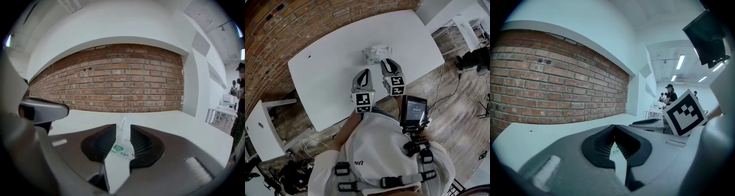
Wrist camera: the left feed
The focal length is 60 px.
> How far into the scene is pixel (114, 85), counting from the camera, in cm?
approx. 50.3 centimetres
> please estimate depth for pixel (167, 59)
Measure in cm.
approx. 45.5 centimetres
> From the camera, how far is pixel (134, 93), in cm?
approx. 50.7 centimetres
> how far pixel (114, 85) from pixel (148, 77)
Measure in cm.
approx. 32.1 centimetres
